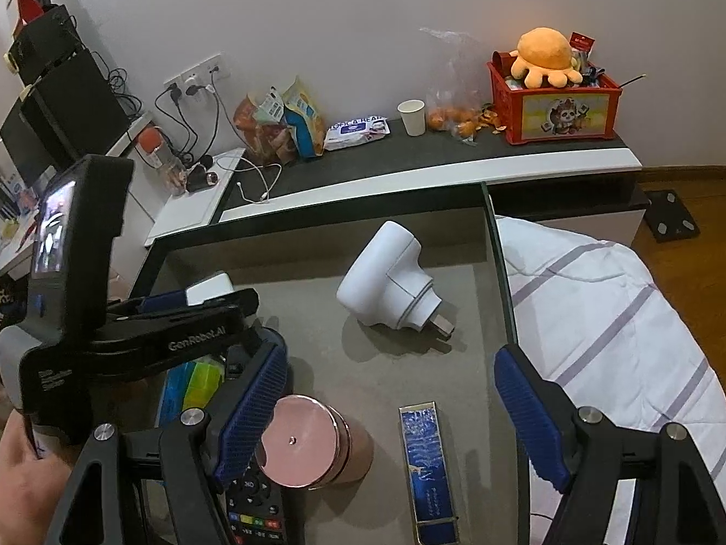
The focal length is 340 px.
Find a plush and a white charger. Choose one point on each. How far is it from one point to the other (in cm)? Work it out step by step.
Plush: at (544, 54), depth ≈ 63.5 cm
White charger: at (383, 288), depth ≈ 18.4 cm
Difference across the image ≈ 63.9 cm
Depth difference = 63.5 - 18.4 = 45.1 cm
Total distance = √(difference across the image² + depth difference²) = √(63.9² + 45.1²) = 78.2 cm
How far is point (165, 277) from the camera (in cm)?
26.2
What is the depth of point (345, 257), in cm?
25.2
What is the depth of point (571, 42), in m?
0.71
